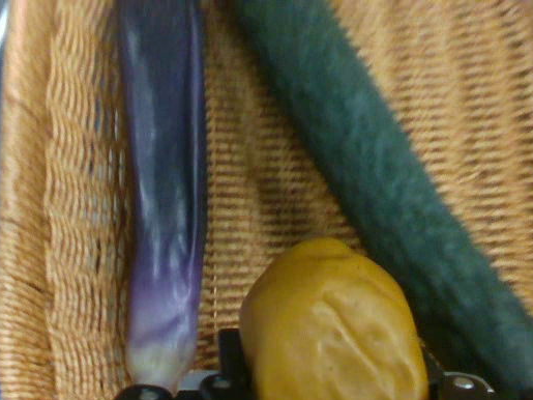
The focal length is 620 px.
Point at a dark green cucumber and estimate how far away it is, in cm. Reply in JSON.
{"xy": [473, 321], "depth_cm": 20.8}
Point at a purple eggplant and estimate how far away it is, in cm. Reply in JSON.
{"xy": [160, 44], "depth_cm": 27.3}
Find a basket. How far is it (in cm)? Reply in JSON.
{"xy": [454, 64], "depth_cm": 28.6}
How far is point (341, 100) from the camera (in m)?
0.239
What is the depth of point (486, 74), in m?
0.284
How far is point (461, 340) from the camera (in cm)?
21.0
